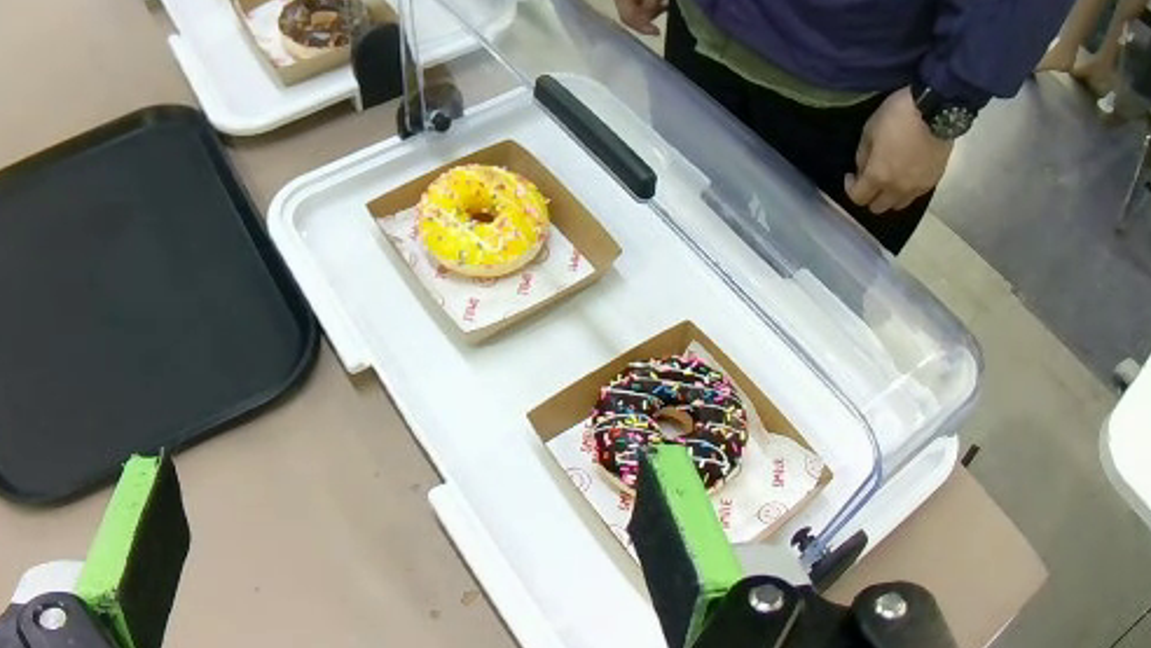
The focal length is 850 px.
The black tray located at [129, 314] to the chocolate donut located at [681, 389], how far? About 39.3 cm
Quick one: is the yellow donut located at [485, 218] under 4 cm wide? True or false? False
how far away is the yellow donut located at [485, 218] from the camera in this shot About 60.4 cm
